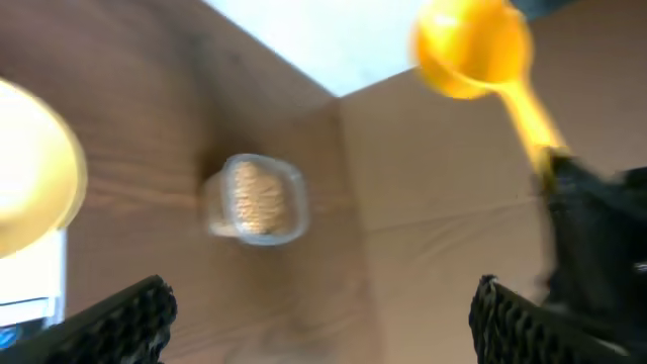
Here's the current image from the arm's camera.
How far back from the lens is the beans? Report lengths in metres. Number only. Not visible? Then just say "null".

0.448

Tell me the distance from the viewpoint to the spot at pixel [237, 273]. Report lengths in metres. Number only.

0.467

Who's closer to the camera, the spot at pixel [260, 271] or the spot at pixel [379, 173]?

spot at pixel [260, 271]

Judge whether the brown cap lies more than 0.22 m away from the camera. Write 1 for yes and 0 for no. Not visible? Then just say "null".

null

